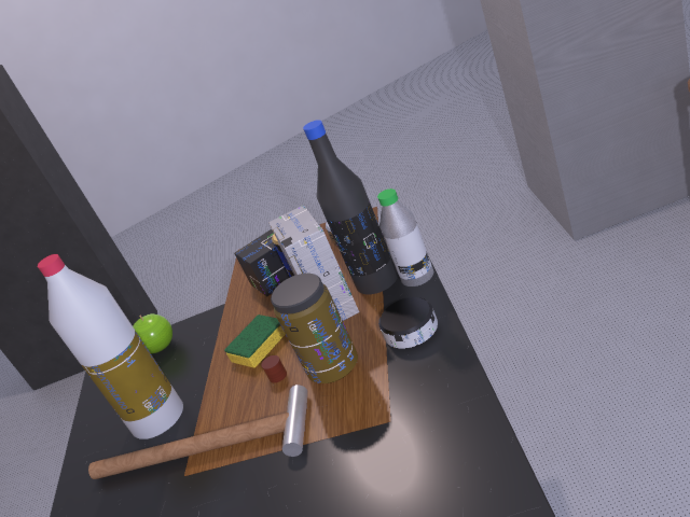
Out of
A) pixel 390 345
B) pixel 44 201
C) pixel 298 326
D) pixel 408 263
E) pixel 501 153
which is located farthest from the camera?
pixel 501 153

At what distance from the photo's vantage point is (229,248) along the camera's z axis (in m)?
2.934

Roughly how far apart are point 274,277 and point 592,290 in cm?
101.7

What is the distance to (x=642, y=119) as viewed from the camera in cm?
201.6

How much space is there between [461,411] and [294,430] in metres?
0.226

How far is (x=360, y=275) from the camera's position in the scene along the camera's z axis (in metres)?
1.227

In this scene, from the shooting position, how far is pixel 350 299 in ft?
3.941

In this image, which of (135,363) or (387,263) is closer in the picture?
(135,363)

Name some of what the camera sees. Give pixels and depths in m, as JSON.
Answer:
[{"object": "hammer", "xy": [217, 439], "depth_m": 1.054}, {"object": "bottle", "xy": [350, 217], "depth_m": 1.165}]

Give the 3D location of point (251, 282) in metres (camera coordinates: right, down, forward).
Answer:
(-0.173, 0.045, 1.391)

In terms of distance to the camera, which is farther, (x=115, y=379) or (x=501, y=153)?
(x=501, y=153)

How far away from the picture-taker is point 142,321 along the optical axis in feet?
4.294

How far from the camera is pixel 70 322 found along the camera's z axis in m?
1.027

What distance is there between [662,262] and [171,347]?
4.380ft

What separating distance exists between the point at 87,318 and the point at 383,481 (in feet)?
1.497

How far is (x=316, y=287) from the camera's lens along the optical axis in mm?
1036

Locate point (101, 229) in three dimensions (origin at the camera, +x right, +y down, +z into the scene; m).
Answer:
(-0.800, -0.094, 2.494)

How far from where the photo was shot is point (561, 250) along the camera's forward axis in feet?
7.137
